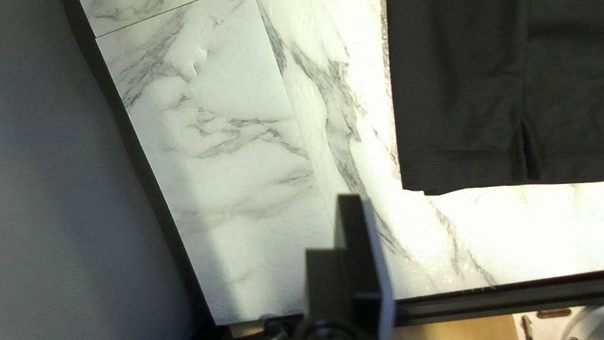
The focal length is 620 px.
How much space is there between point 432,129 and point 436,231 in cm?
9.5

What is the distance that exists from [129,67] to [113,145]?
80 mm

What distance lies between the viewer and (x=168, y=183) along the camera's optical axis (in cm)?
60.8

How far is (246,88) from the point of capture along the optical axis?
0.56 m

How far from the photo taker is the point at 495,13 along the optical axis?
478 mm

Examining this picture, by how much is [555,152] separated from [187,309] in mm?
388

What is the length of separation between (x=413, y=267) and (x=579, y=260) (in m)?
0.14

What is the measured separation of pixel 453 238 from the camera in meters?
0.55

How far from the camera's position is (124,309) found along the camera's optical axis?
1.881ft

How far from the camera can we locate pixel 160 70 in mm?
569

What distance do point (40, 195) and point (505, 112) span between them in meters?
0.38

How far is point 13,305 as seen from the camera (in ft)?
1.51

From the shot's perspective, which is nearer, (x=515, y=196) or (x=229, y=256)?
(x=515, y=196)

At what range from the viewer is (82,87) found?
584mm

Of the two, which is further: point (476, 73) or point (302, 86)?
point (302, 86)

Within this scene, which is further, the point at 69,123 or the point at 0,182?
the point at 69,123

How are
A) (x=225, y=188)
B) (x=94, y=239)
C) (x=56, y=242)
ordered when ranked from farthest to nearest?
(x=225, y=188)
(x=94, y=239)
(x=56, y=242)

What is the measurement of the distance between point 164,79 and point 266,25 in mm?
108

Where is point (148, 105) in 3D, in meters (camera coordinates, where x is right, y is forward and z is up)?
(-0.140, 0.584, 0.058)

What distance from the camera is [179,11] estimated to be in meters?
0.55

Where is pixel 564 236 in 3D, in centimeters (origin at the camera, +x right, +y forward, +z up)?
(21.6, 52.8, -5.5)

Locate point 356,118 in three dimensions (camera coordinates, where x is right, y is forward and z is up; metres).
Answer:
(0.046, 0.539, 0.043)

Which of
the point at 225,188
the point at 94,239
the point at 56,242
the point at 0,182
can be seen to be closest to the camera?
the point at 0,182
